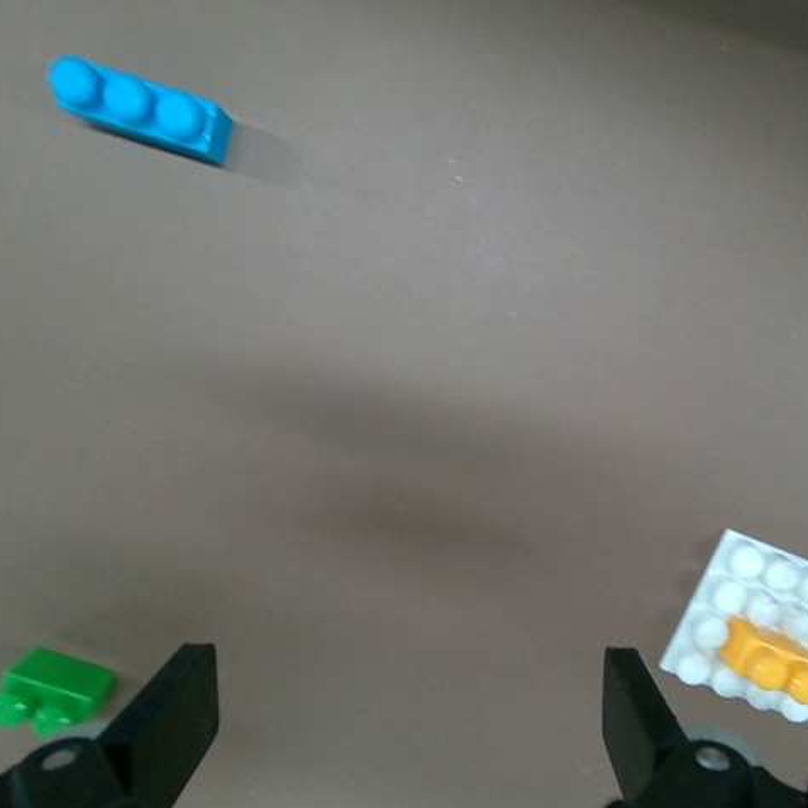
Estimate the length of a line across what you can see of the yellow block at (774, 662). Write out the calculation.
True span: about 4.7 cm
Endpoints: (764, 689), (785, 635)
Span in pixels = sqrt((785 - 764)^2 + (689 - 635)^2) = 58 px
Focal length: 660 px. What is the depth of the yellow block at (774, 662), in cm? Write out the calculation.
Distance = focal length * true span / span in pixels = 660 * 4.7 / 58 = 53.5 cm
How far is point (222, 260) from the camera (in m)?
0.46
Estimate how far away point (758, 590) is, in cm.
52.1
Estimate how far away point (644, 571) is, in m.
0.52
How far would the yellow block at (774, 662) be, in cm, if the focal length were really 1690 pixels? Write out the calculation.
Distance = focal length * true span / span in pixels = 1690 * 4.7 / 58 = 136.9 cm
